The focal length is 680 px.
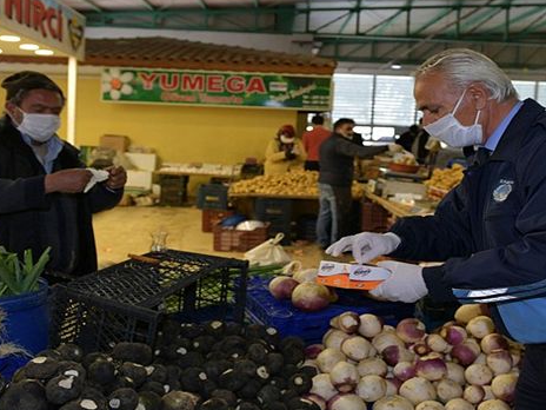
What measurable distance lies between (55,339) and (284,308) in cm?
117

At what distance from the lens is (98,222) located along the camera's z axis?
11.9m

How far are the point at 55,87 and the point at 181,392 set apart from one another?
84.4 inches

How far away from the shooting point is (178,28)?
20724 mm

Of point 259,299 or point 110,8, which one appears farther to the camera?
point 110,8

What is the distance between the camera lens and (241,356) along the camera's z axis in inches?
101

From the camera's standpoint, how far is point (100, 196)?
3.84m

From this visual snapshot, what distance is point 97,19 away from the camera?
68.3ft

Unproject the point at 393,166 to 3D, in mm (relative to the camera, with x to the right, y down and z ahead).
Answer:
(1748, -555, 9806)

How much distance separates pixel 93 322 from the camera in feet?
8.12

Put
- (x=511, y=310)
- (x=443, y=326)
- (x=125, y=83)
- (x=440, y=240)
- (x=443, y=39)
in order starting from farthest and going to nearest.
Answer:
(x=443, y=39) > (x=125, y=83) > (x=443, y=326) > (x=440, y=240) > (x=511, y=310)

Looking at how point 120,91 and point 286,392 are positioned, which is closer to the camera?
point 286,392

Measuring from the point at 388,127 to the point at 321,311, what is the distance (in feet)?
70.5

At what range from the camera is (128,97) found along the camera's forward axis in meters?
13.8

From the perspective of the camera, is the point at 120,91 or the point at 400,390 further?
the point at 120,91

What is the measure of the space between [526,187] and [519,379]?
82 cm

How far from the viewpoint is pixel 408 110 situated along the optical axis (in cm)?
2443

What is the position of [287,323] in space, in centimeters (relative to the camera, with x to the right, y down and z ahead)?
(7, 56, 326)

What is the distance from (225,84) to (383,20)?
351 inches

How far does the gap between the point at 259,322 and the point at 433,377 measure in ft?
2.86

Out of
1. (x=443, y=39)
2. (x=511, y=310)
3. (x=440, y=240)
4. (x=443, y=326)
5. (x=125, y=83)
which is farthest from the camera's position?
(x=443, y=39)

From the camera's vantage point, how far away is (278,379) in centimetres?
256

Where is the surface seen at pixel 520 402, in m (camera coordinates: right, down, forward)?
(0.88, 0.70, 2.43)
